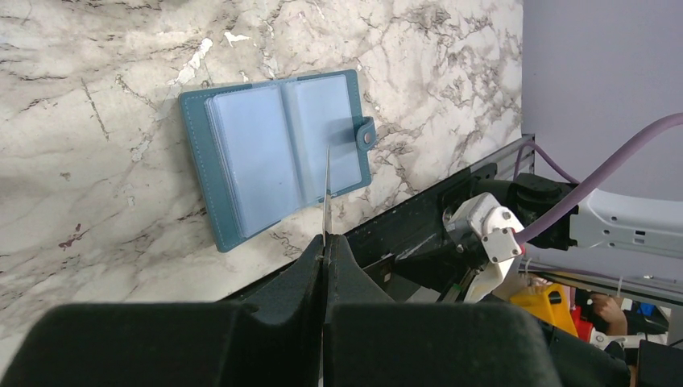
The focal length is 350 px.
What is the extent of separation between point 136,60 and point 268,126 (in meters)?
0.085

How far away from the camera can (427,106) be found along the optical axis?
16.79 inches

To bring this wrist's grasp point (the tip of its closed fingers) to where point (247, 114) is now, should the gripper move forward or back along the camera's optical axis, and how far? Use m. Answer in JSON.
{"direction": "forward", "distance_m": 0.079}

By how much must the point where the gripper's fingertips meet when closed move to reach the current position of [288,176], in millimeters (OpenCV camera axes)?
(-35, -34, 114)

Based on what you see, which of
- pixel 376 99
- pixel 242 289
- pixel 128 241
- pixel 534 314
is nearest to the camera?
pixel 128 241

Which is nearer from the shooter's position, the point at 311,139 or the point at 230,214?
the point at 230,214

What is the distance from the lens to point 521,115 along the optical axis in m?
0.692

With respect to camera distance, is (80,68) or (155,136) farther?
(155,136)

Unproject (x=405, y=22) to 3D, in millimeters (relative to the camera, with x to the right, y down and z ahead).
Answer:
(66, -190, 375)

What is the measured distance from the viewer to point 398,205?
408 mm

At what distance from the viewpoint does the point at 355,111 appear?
30.4 centimetres

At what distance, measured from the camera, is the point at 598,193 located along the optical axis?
0.411m

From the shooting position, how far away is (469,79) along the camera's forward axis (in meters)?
0.503

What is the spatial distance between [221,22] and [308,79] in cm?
7.2

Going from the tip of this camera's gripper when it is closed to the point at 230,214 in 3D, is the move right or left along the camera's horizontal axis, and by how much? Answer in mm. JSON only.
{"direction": "left", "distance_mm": 68}

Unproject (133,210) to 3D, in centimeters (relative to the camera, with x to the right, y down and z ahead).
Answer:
(-12.3, 0.7, 20.1)

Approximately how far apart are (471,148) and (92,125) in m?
0.486

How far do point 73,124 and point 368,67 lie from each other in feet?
0.807

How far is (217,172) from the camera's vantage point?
0.721 feet

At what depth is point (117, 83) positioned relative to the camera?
0.188m

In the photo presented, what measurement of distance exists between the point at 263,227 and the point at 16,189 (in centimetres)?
13.3

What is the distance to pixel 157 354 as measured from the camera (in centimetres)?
3.0

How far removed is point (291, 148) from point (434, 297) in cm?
30.9

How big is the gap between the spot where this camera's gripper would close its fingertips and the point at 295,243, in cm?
15.2

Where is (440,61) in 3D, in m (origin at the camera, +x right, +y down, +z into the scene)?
(0.120, -0.171, 0.436)

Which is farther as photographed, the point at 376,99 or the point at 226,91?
the point at 376,99

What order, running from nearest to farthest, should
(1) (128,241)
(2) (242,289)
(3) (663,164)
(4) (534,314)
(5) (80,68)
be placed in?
(5) (80,68), (1) (128,241), (2) (242,289), (3) (663,164), (4) (534,314)
